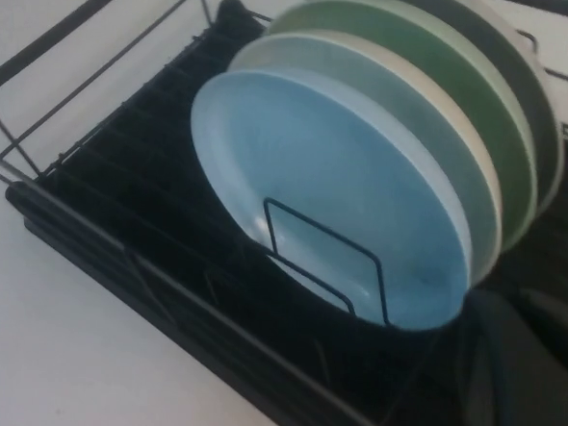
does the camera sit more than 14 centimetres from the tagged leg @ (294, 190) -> tagged leg not found
Locate a plate with one point. -> (333, 184)
